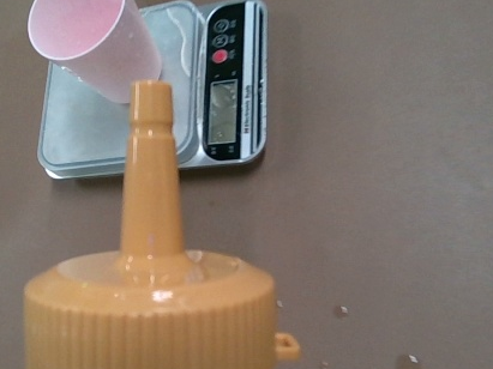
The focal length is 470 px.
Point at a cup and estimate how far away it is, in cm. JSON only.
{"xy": [88, 25], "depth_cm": 34.5}
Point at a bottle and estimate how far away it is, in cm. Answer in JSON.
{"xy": [148, 338], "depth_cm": 7.6}
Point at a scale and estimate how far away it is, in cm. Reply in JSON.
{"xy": [232, 98], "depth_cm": 37.0}
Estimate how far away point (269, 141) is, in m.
0.374
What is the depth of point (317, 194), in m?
0.351
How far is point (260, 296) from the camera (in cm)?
27.3
